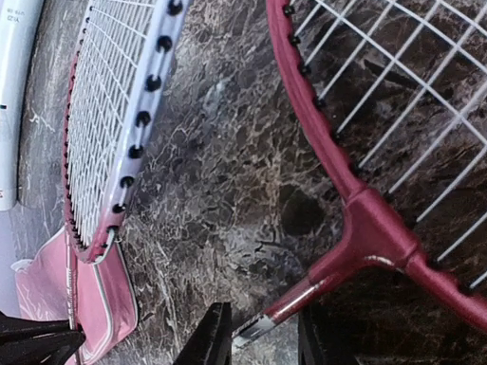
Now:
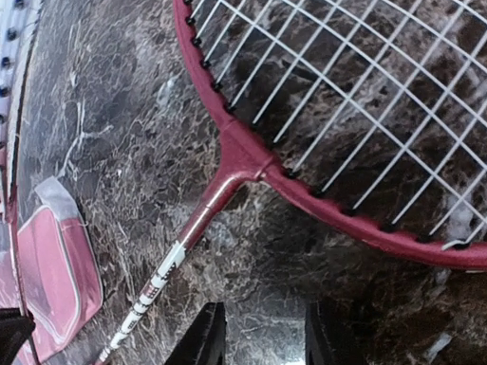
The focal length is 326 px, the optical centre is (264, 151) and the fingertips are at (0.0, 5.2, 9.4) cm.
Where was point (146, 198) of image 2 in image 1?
[192, 217]
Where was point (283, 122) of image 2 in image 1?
[371, 136]
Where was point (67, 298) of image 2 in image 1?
[98, 317]
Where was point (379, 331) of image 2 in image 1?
out of view
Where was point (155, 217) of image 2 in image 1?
[204, 239]
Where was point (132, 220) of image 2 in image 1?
[174, 240]
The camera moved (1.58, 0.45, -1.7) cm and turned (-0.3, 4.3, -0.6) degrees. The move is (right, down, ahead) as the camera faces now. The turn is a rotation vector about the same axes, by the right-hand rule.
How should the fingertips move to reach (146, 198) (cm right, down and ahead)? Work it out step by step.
Match in image 1: (192, 217)
Lens distortion: too large to triangulate
Estimated depth ≈ 14.7 cm
Right of the camera ≈ -5.6 cm
Down from the camera ≈ 2.3 cm
From the fingertips = (right, down, depth) − fingertips = (-5.6, 2.3, 14.7) − (0.0, 5.2, 9.4) = (-5.6, -2.9, 5.3) cm
Would the fingertips close on that exact spot? no
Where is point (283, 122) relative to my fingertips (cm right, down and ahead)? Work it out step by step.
Match in image 1: (371, 136)
Lens distortion: small
Without the rotation = (371, 136) rotated by (0.3, -4.3, 0.6) degrees = (345, 136)
Shift in x = 345 − 283 = 62 px
Pixels from centre = 345 − 264 = 81 px
Depth = (focal length × move right − pixels from centre × move ahead) ÷ shift = (326 × 1.58 − 81 × (-1.7)) ÷ 62 = (515.08 − (-137.7)) ÷ 62 = 652.78 ÷ 62 = 10.5 cm
Right of the camera = (x − centre x) × depth ÷ focal length = (283 − 264) × 10.5 ÷ 326 = 0.6 cm
Down from the camera = (y − centre y) × depth ÷ focal length = (122 − 151) × 10.5 ÷ 326 = -0.9 cm
From the fingertips = (right, down, depth) − fingertips = (0.6, -0.9, 10.5) − (0.0, 5.2, 9.4) = (0.6, -6.1, 1.1) cm
Would the fingertips close on that exact spot? no
